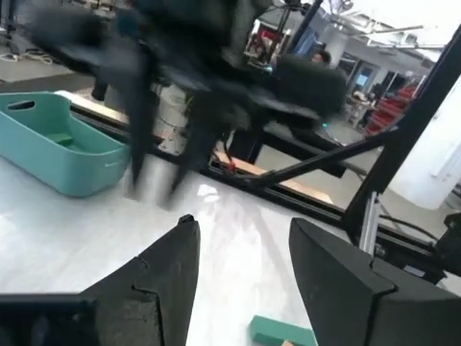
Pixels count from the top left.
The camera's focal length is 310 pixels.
in the frame, does the green block at (271,332) sit left or right of the teal bin at (45,140)?
Right.

Along the gripper's pointing axis, does a displacement of 73 centimeters bring the fingertips beyond the plane level with the teal bin at (45,140)? Yes or no?
Yes.

On the screen, to get to the teal bin at (45,140), which vertical direction does the green block at (271,332) need to take?
Up.

